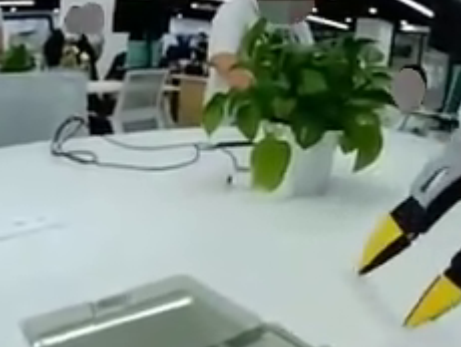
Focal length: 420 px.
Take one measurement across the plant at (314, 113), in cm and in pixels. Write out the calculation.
Real size ≈ 29.1 cm
Opposite edges: (218, 96), (382, 126)
Apparent size = √((382 - 218)² + (126 - 96)²) = 167 px
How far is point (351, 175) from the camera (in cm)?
98.0
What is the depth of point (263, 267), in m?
0.498
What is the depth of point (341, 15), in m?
5.364
